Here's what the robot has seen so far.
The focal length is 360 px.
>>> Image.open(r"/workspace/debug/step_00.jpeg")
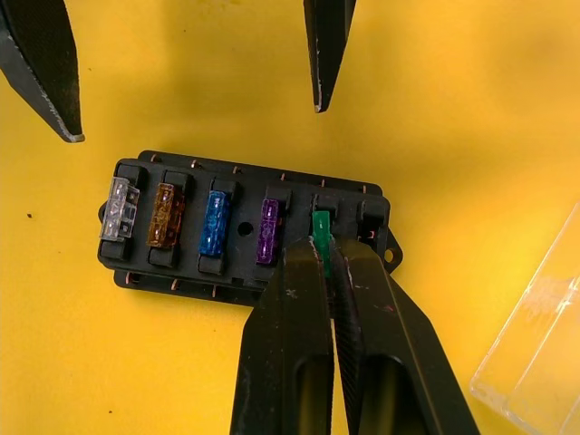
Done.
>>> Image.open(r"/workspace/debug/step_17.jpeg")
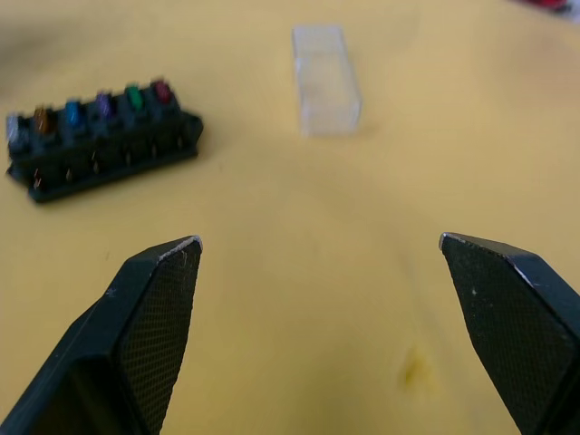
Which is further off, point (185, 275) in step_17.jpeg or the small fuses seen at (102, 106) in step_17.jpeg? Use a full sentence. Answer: Comparing how far point (185, 275) in step_17.jpeg and the small fuses seen at (102, 106) in step_17.jpeg are from the camera, the farther is the small fuses seen at (102, 106) in step_17.jpeg.
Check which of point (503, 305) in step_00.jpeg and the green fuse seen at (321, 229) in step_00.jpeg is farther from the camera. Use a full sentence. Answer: Between point (503, 305) in step_00.jpeg and the green fuse seen at (321, 229) in step_00.jpeg, the object deeper in the scene is point (503, 305) in step_00.jpeg.
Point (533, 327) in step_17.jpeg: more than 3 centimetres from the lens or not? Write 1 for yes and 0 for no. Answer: 1
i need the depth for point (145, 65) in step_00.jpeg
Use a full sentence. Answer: From where the picture was taken, point (145, 65) in step_00.jpeg is about 15.1 centimetres away.
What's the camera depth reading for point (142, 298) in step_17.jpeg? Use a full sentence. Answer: The depth of point (142, 298) in step_17.jpeg is 6.4 centimetres.
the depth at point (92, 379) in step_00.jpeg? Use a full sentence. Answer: Point (92, 379) in step_00.jpeg has a depth from the camera of 13.3 centimetres.
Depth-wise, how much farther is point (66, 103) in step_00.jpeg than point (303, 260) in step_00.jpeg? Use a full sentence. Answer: Point (66, 103) in step_00.jpeg is farther from the camera than point (303, 260) in step_00.jpeg by 2.5 centimetres.
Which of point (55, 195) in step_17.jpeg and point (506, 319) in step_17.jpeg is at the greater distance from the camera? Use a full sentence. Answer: Comparing point (55, 195) in step_17.jpeg with point (506, 319) in step_17.jpeg, the object at greater depth is point (55, 195) in step_17.jpeg.
